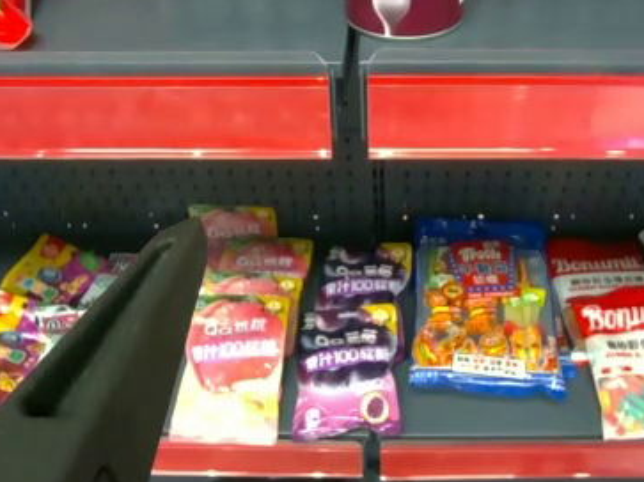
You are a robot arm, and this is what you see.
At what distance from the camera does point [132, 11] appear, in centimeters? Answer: The distance from the camera to point [132, 11] is 34.7 centimetres.
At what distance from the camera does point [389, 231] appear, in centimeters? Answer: The distance from the camera to point [389, 231] is 75.6 centimetres.
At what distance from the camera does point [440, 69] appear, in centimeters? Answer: The distance from the camera to point [440, 69] is 27.4 centimetres.
